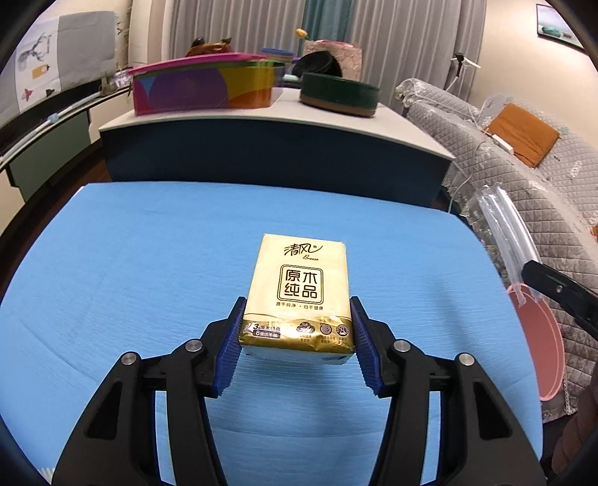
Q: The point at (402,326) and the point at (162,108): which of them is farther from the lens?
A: the point at (162,108)
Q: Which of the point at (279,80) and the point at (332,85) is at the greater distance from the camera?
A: the point at (279,80)
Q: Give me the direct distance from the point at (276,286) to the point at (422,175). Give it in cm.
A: 30.2 cm
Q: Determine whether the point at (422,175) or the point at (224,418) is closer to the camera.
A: the point at (224,418)
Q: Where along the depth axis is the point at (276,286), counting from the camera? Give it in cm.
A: 11.3 cm
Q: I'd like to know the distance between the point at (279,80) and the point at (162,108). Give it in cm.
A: 21.4 cm
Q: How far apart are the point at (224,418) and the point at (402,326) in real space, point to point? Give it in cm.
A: 16.8 cm
